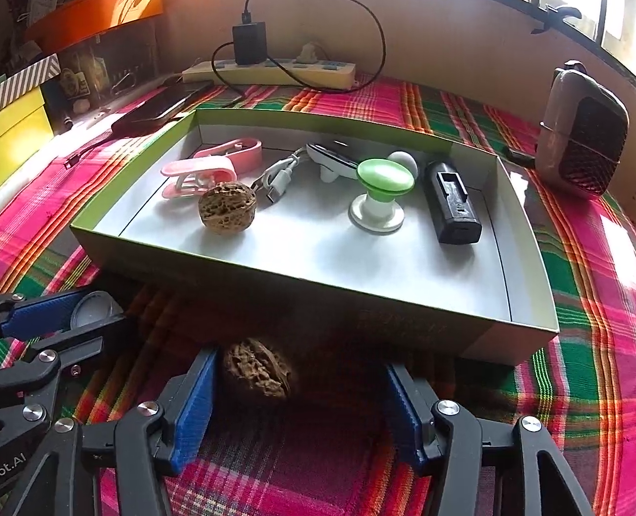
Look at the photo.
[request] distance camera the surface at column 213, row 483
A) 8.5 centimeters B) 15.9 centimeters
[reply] A)
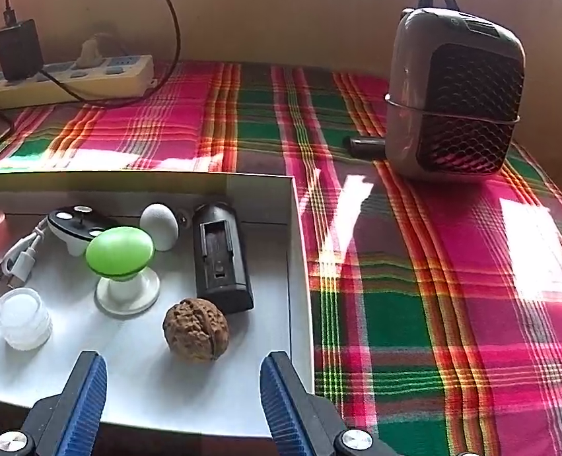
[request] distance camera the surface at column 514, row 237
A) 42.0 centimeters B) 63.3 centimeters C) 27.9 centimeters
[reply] C)
